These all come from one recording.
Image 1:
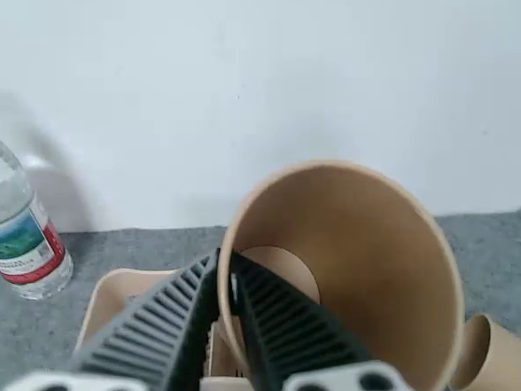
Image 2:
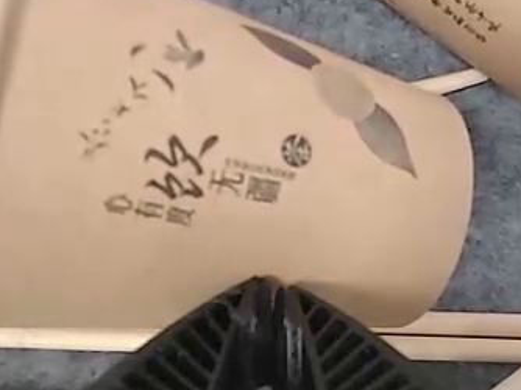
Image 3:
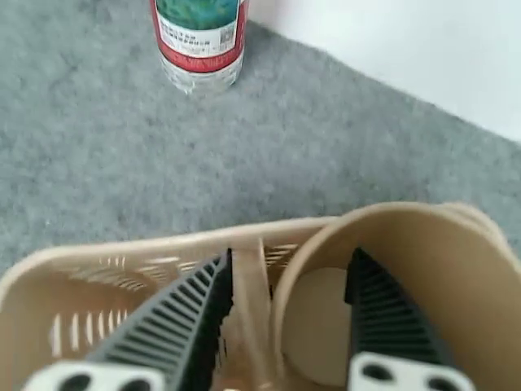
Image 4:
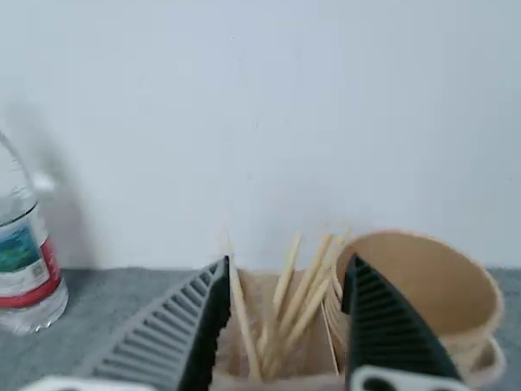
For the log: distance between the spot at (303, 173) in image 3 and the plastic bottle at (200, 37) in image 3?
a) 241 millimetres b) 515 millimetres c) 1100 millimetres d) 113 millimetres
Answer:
d
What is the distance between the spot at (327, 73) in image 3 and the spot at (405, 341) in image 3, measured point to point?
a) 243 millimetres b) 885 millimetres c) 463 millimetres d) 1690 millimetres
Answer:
a
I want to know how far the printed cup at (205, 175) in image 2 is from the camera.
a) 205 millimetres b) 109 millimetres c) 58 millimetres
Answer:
b
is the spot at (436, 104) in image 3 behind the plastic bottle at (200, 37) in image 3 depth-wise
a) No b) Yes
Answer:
b
